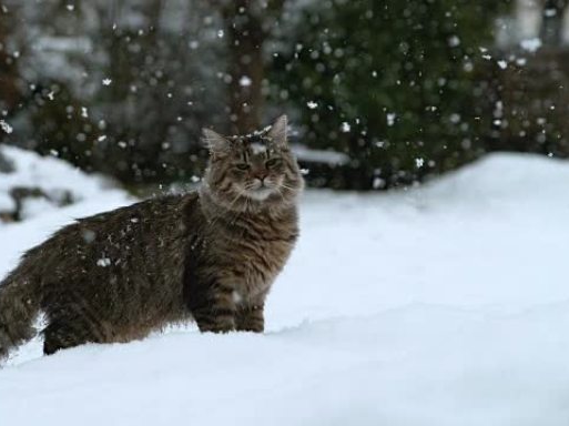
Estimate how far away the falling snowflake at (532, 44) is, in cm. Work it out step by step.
Edge pixels: (520, 46), (542, 42)
True span ≈ 30.0 cm
Span in pixels = √((542 - 520)² + (46 - 42)²) = 22 px
Focal length ≈ 910 px
Distance from the camera = focal length × true span / span in pixels = 910 × 30.0 / 22 = 1240.9 cm
